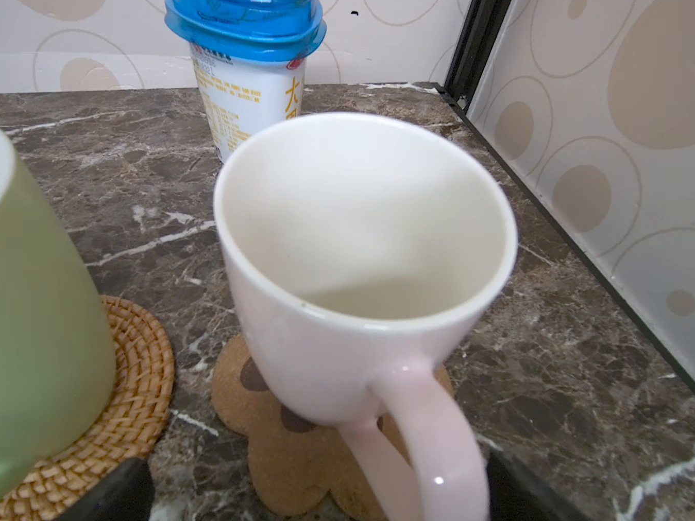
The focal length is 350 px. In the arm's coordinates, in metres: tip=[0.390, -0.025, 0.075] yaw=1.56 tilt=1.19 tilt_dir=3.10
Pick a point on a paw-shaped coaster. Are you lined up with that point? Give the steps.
Paw-shaped coaster: pixel (295, 471)
Where the gripper would land if lowered vertically: (309, 516)
Offset right in the image ≈ -0.006 m
Offset up in the image ≈ 0.015 m
Image right, in the arm's axes = (cos(yaw), sin(yaw)) = (cos(1.56), sin(1.56)) = (0.011, 1.000)
Image up, in the arm's axes = (-sin(yaw), cos(yaw)) = (-1.000, 0.011)
Move = offset right * image right + offset up * image up = -0.006 * (0.011, 1.000) + 0.015 * (-1.000, 0.011) = (-0.015, -0.006) m
Goal = tip + move = (0.390, -0.025) + (-0.015, -0.006) = (0.375, -0.031) m
Distance to move = sqrt((-0.015)^2 + (-0.006)^2) = 0.016 m
Lined up (within 0.02 m)? 0.016 < 0.02, so yes
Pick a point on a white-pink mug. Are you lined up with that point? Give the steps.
White-pink mug: pixel (307, 354)
Where the gripper would land if lowered vertically: (309, 516)
Offset right in the image ≈ -0.005 m
Offset up in the image ≈ 0.017 m
Image right, in the arm's axes = (cos(yaw), sin(yaw)) = (cos(1.56), sin(1.56)) = (0.011, 1.000)
Image up, in the arm's axes = (-sin(yaw), cos(yaw)) = (-1.000, 0.011)
Move = offset right * image right + offset up * image up = -0.005 * (0.011, 1.000) + 0.017 * (-1.000, 0.011) = (-0.017, -0.005) m
Goal = tip + move = (0.390, -0.025) + (-0.017, -0.005) = (0.373, -0.030) m
Distance to move = sqrt((-0.017)^2 + (-0.005)^2) = 0.018 m
Lined up (within 0.02 m)? 0.018 < 0.02, so yes
